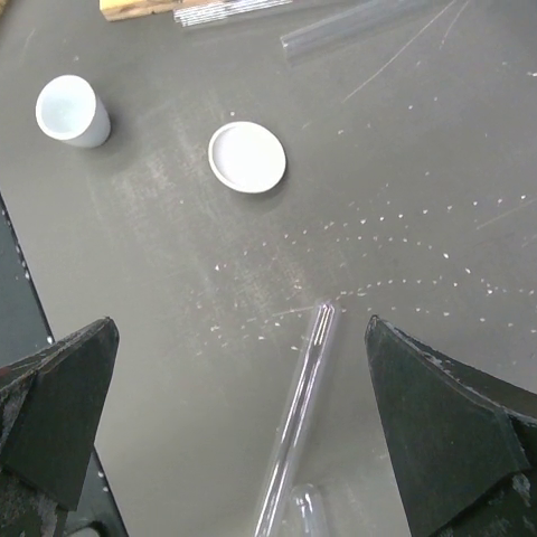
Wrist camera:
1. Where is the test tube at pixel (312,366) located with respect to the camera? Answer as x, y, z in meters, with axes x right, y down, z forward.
0.039, 0.061, 0.282
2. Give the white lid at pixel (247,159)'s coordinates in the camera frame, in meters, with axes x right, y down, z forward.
-0.003, -0.077, 0.298
